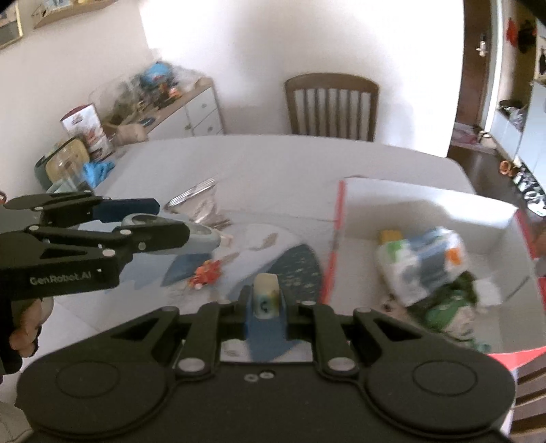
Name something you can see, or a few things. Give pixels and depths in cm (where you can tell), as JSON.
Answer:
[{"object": "red box", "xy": [337, 244]}, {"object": "foil bag", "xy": [198, 201], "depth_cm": 40.3}, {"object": "red toy", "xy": [206, 272], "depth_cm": 35.7}, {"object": "small pale tube", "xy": [264, 296], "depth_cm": 12.0}, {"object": "plastic packet", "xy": [422, 262], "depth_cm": 23.6}]

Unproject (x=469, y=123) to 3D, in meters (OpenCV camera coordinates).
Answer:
(2.298, -1.238, 1.991)

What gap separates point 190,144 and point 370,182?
55.5 cm

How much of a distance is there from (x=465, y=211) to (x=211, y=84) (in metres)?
1.287

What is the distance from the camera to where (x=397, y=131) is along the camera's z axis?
1.110 metres

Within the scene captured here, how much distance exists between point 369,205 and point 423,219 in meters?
0.085

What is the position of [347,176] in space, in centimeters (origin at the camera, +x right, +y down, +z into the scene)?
(16.1, -11.3, 48.3)

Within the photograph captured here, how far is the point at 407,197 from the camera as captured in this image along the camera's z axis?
0.963 feet

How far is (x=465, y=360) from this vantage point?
0.155ft

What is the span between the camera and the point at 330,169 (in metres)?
0.505

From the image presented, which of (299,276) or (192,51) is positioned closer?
(299,276)

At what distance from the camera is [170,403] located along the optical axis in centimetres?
4.2

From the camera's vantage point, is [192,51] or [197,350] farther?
[192,51]

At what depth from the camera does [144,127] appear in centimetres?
82.3

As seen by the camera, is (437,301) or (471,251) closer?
(437,301)

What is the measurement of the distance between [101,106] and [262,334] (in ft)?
3.548

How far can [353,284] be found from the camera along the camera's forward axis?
33.3 cm

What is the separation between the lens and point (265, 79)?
1104 millimetres
